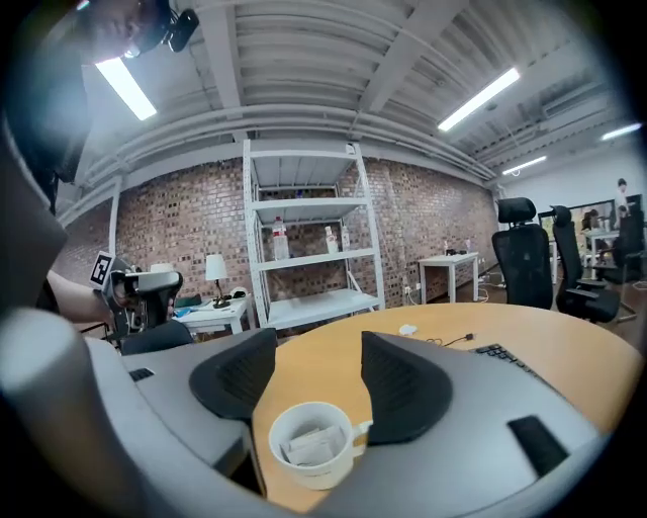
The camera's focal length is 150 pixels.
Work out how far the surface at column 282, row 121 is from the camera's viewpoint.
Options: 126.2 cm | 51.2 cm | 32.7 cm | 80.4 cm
126.2 cm

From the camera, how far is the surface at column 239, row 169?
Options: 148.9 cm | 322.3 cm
148.9 cm

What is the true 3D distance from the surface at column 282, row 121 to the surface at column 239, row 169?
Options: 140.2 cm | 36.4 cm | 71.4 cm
71.4 cm

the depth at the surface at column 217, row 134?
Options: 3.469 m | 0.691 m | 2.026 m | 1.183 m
1.183 m

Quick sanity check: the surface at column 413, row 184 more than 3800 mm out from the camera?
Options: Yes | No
No

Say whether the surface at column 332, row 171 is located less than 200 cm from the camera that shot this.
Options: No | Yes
Yes

